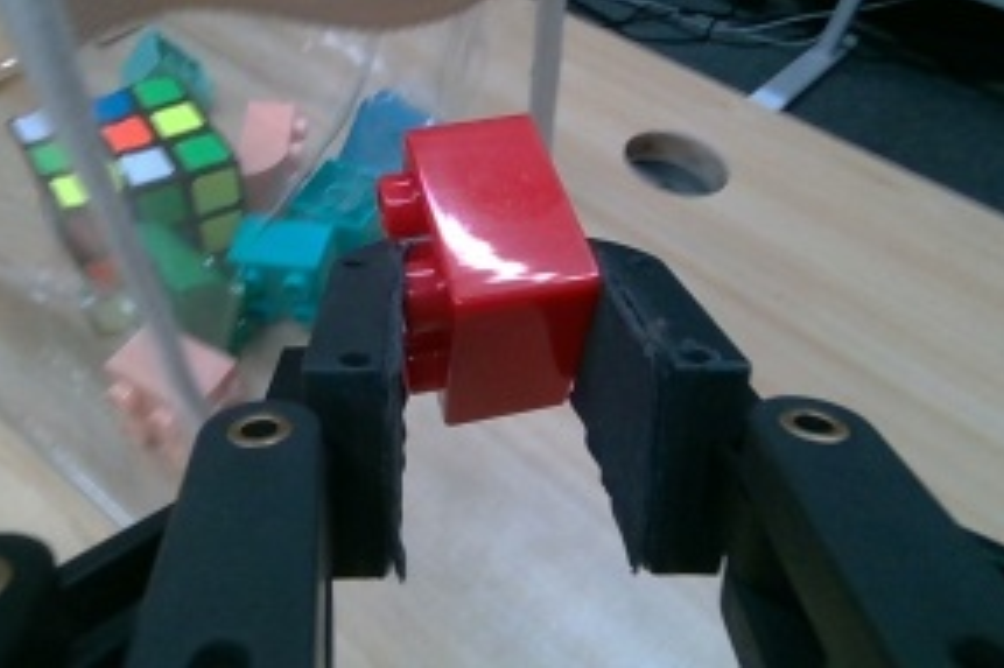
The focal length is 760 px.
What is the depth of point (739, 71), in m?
1.684
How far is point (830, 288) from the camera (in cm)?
30.9
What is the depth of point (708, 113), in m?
0.395
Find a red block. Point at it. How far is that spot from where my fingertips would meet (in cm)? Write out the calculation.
Where the fingertips would meet: at (489, 293), depth ≈ 11.2 cm
Red block: at (474, 204), depth ≈ 10.1 cm
Forward = object depth − fingertip depth = 10.1 − 11.2 = -1.1 cm
Right of the fingertips ≈ -0.3 cm
Down from the fingertips ≈ -1.2 cm
Total distance = √(forward² + right² + down²) = √((-1.1)² + (-0.3)² + (-1.2)²) = 1.7 cm
